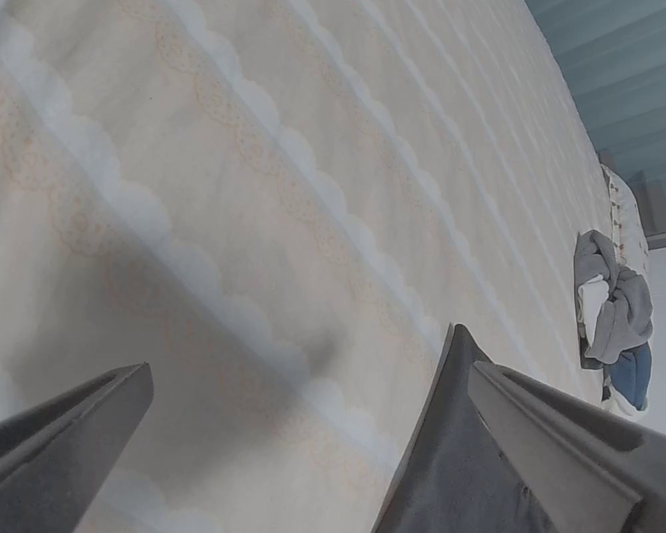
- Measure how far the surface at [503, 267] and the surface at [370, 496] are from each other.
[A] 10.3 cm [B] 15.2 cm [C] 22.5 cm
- C
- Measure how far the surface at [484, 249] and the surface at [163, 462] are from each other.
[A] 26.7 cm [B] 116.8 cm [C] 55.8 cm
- A
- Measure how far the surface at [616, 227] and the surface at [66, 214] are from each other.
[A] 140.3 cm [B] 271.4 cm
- A
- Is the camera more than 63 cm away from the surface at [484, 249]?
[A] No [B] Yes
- A
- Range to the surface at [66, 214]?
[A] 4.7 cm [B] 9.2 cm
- B
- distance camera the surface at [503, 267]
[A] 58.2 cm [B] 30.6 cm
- B
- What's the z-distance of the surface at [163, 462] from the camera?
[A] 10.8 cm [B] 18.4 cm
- A
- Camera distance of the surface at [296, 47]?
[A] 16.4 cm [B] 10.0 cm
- A
